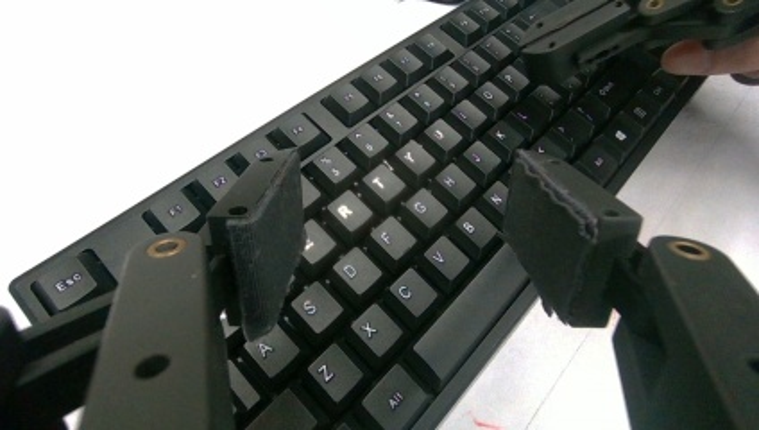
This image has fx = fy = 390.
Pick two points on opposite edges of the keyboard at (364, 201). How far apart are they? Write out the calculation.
Physical size ≈ 12.9 cm
Edges: (303, 102), (472, 377)
Size in the image = √((472 − 303)² + (377 − 102)²) = 323 px
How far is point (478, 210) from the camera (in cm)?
15.9
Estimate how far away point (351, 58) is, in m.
0.216
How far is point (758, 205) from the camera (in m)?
0.208
